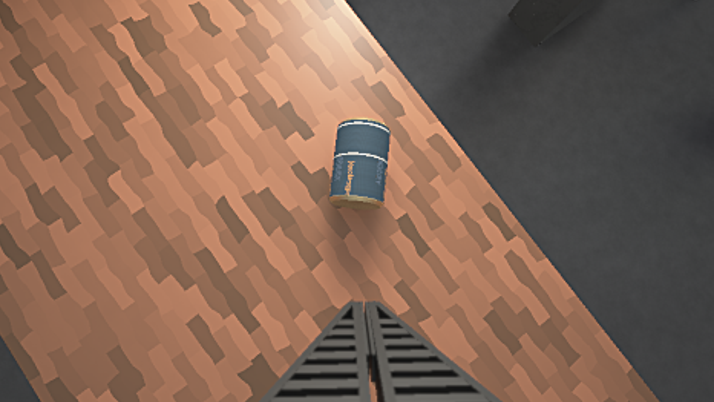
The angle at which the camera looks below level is 78°.
